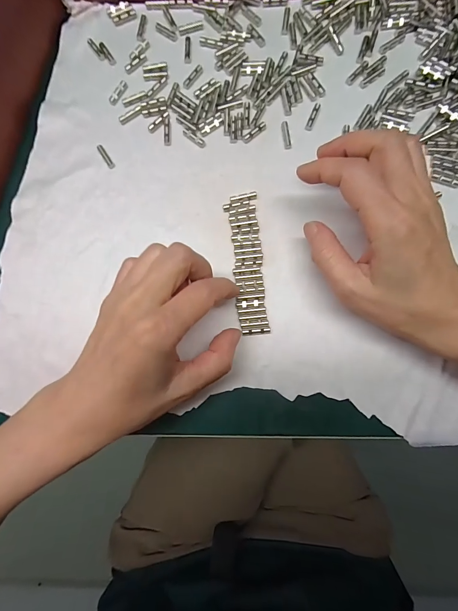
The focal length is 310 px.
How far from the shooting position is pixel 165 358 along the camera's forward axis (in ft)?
0.53

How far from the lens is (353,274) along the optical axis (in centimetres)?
18.2

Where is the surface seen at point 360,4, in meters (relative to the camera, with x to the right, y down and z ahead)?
(0.101, -0.232, 0.237)

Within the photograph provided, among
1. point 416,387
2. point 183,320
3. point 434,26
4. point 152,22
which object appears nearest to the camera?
point 183,320

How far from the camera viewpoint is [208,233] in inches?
9.24

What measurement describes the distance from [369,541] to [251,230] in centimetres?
36.3

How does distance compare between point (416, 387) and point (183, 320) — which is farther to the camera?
point (416, 387)

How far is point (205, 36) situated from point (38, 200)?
0.19 metres

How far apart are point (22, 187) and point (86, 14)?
160 mm

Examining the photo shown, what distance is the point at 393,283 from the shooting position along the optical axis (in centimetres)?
16.5

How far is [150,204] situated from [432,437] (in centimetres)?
26.0

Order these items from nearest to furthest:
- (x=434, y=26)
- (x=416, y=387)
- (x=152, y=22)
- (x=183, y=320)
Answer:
1. (x=183, y=320)
2. (x=416, y=387)
3. (x=434, y=26)
4. (x=152, y=22)

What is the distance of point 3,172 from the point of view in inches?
10.13

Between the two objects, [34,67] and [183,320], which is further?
[34,67]

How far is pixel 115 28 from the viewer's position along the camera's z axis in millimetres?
257

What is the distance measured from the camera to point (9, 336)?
237 millimetres

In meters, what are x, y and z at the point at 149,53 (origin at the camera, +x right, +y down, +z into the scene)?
(-0.065, -0.207, 0.252)

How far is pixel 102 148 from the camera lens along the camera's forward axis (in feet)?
0.81

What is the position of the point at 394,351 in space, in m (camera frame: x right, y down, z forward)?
(0.113, 0.031, 0.210)

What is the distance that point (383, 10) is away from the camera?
0.24m

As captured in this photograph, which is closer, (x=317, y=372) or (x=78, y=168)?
(x=317, y=372)

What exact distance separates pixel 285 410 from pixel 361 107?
231 mm

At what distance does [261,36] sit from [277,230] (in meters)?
0.16
